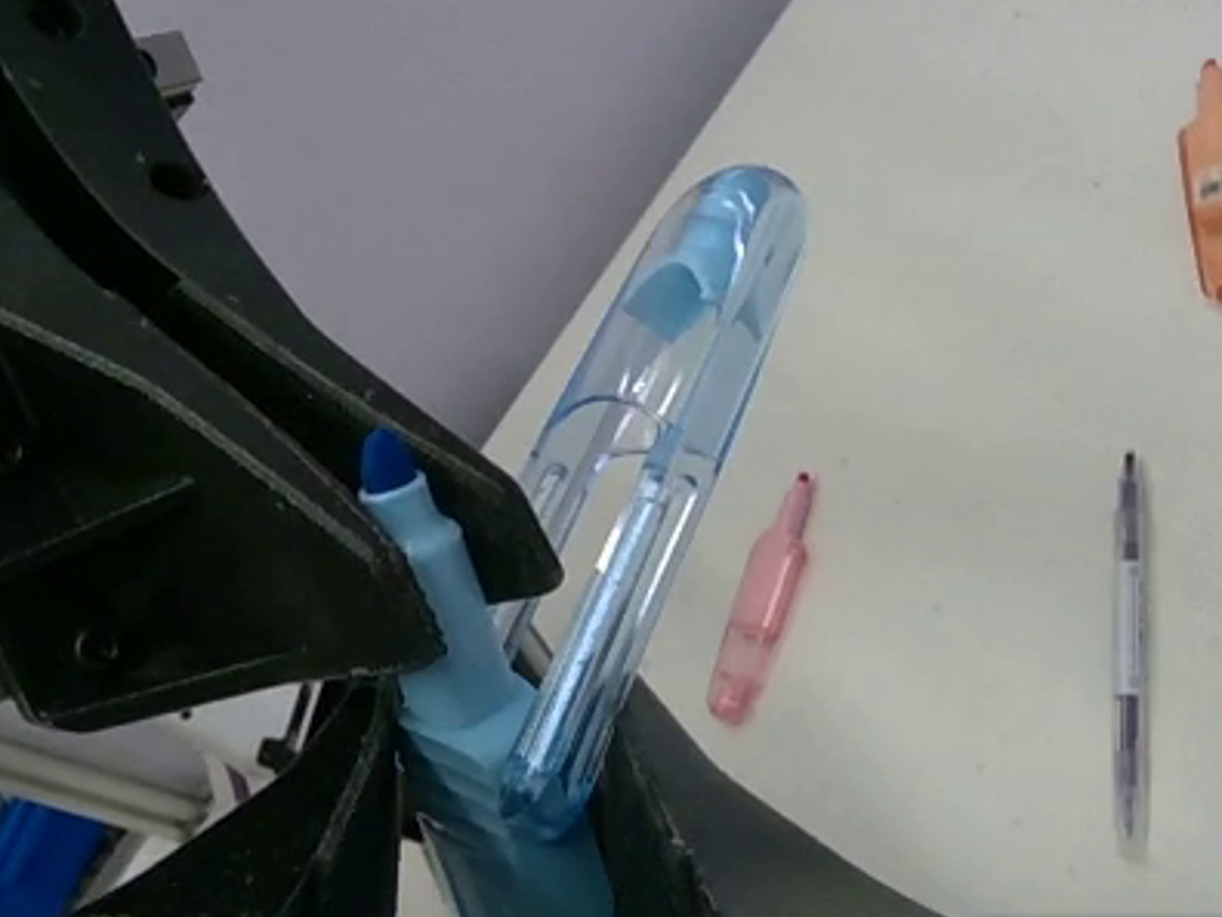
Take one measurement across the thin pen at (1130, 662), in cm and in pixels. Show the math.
Actual size ≈ 14.4 cm
Edges: (1130, 452), (1130, 859)
Apparent size = 859 - 452 = 407 px
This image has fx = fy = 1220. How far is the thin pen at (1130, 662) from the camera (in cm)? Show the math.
Depth = focal length · actual size / apparent size = 1220 · 14.4 / 407 = 43.2 cm
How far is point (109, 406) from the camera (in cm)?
13.1
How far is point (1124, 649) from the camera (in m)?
0.407
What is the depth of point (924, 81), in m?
0.603
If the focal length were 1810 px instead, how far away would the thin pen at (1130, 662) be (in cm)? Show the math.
Depth = focal length · actual size / apparent size = 1810 · 14.4 / 407 = 64.0 cm
